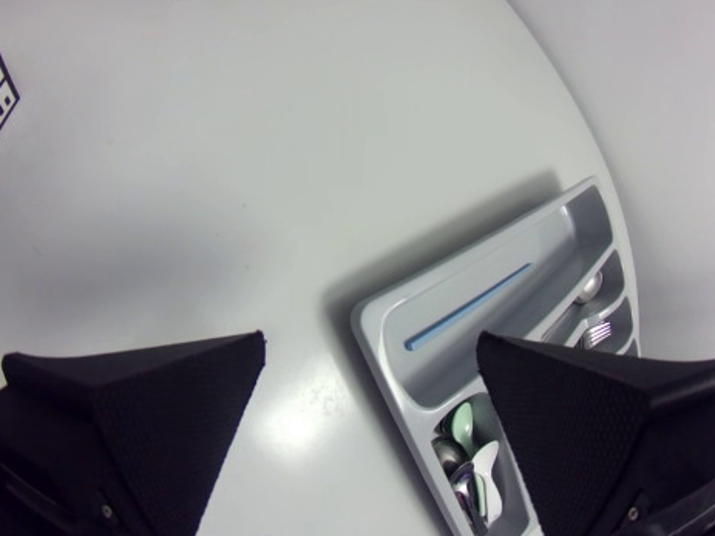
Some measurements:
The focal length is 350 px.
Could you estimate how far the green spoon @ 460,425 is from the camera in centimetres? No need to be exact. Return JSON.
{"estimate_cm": 23}
